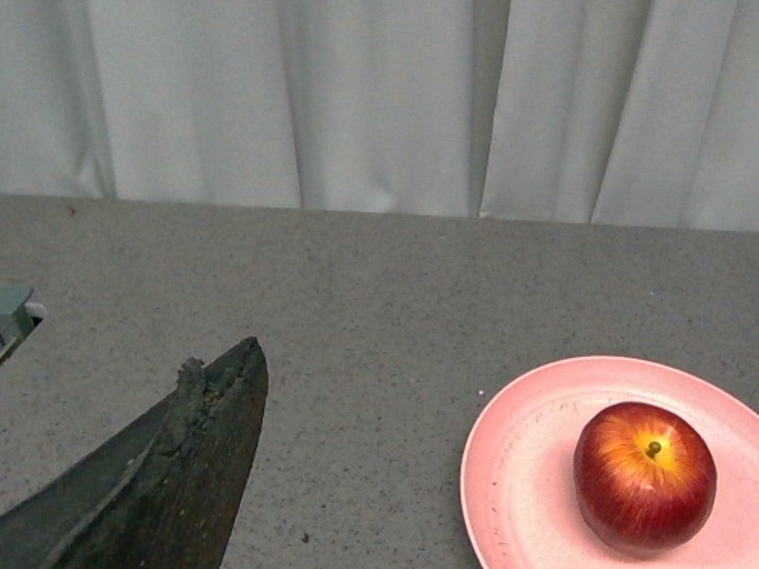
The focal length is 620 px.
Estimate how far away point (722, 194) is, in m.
0.685
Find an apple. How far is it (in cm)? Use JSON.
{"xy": [642, 463], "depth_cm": 33.9}
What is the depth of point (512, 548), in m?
0.364
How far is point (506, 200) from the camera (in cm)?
68.9
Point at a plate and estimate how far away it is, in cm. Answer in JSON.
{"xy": [756, 555], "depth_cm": 36.6}
